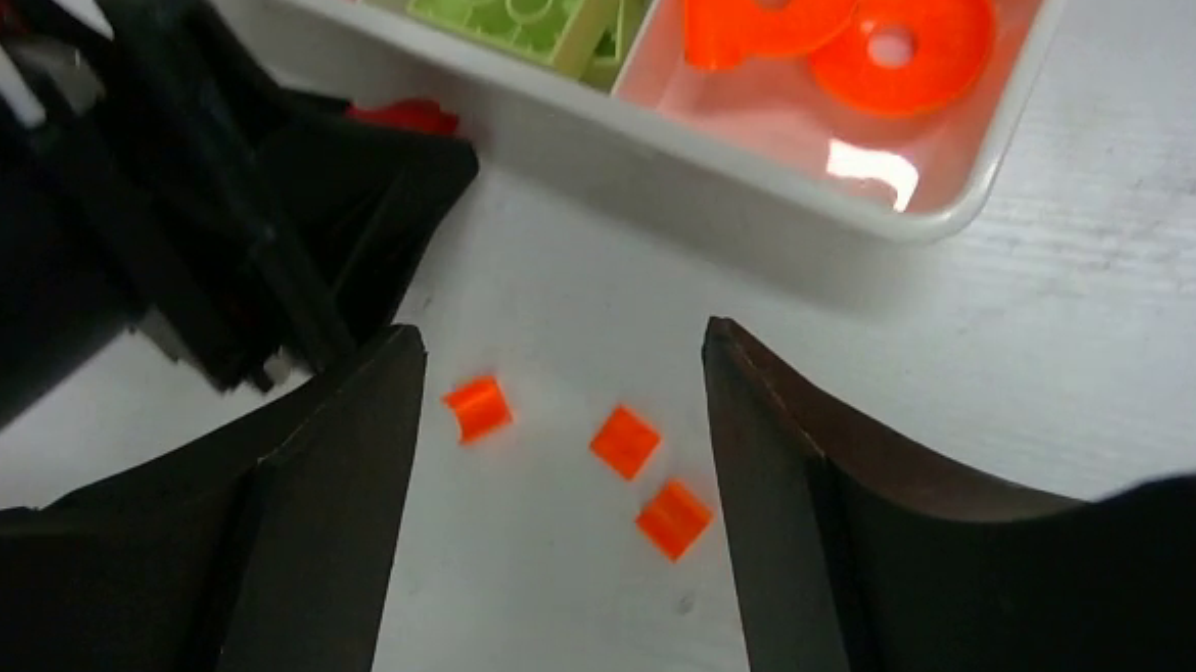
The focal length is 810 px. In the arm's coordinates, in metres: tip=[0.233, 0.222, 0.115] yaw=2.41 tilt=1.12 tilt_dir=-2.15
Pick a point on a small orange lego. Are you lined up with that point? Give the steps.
Small orange lego: at (675, 515)
Going straight down, the gripper lands at: (669, 366)
Gap right in the image ≈ 0.000 m
Gap up in the image ≈ -0.042 m
Image right, in the arm's axes = (cos(yaw), sin(yaw)) = (cos(2.41), sin(2.41)) = (-0.744, 0.668)
Image up, in the arm's axes = (-sin(yaw), cos(yaw)) = (-0.668, -0.744)
Move = gap right × image right + gap up × image up = 0.000 × (-0.744, 0.668) + (-0.042) × (-0.668, -0.744) = (0.028, 0.031) m
Goal = tip + move = (0.233, 0.222) + (0.028, 0.031) = (0.261, 0.253) m
Length of the move = √(0.028² + 0.031²) = 0.042 m
Lined up (within 0.02 m)? 0.042 ≥ 0.02, so no
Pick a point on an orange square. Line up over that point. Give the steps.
Orange square: at (624, 442)
Going straight down, the gripper lands at: (669, 366)
Gap right in the image ≈ -0.014 m
Gap up in the image ≈ -0.022 m
Image right, in the arm's axes = (cos(yaw), sin(yaw)) = (cos(2.41), sin(2.41)) = (-0.744, 0.668)
Image up, in the arm's axes = (-sin(yaw), cos(yaw)) = (-0.668, -0.744)
Move = gap right × image right + gap up × image up = -0.014 × (-0.744, 0.668) + (-0.022) × (-0.668, -0.744) = (0.025, 0.007) m
Goal = tip + move = (0.233, 0.222) + (0.025, 0.007) = (0.258, 0.229) m
Length of the move = √(0.025² + 0.007²) = 0.026 m
Lined up before moving (within 0.02 m)? 0.026 ≥ 0.02, so no
